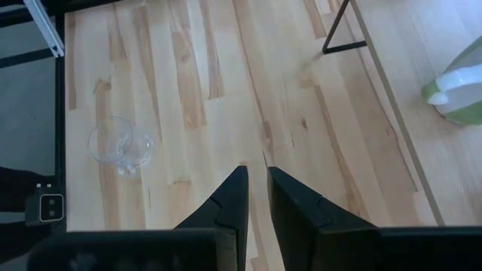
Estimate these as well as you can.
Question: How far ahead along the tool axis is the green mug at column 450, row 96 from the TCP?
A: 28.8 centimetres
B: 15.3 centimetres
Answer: B: 15.3 centimetres

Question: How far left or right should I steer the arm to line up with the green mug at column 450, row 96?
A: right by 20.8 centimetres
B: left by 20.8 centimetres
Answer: A: right by 20.8 centimetres

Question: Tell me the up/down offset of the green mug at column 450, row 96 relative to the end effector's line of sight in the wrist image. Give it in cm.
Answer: Up by 0.5 centimetres

